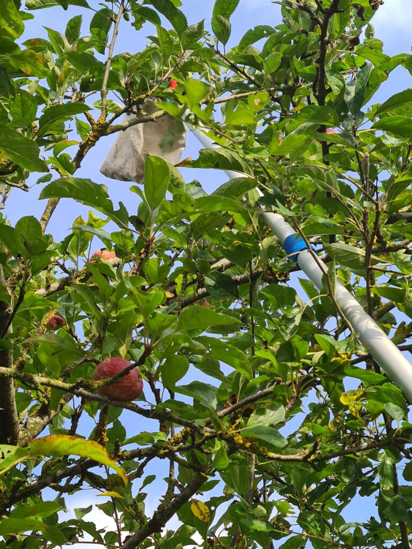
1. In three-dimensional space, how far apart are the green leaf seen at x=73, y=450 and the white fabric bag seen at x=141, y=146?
Roughly 895 mm
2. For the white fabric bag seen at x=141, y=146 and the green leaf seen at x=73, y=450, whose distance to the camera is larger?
The white fabric bag
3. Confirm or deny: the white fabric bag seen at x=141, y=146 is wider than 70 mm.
Yep
